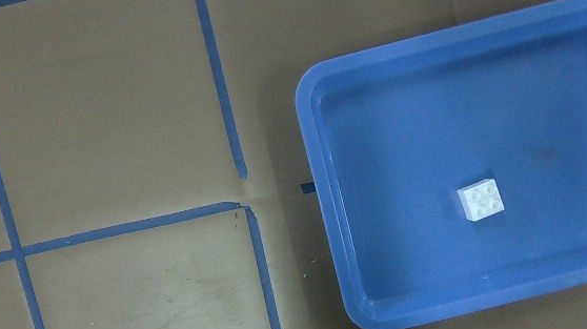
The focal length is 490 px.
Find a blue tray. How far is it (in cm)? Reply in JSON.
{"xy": [508, 98], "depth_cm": 48.9}
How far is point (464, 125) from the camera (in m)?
0.491
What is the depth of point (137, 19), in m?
0.476
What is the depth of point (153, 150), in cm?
49.1
